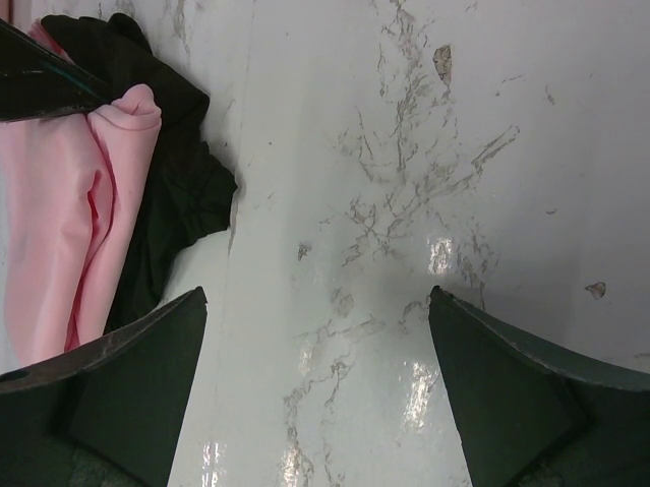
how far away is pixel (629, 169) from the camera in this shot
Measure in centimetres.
11.7 cm
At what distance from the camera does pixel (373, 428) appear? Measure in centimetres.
17.1 cm
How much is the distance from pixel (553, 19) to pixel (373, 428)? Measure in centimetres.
16.7 cm
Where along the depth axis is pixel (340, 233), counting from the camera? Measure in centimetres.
18.1 cm
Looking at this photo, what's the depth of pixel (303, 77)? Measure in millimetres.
192 mm
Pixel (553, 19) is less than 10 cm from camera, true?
nope
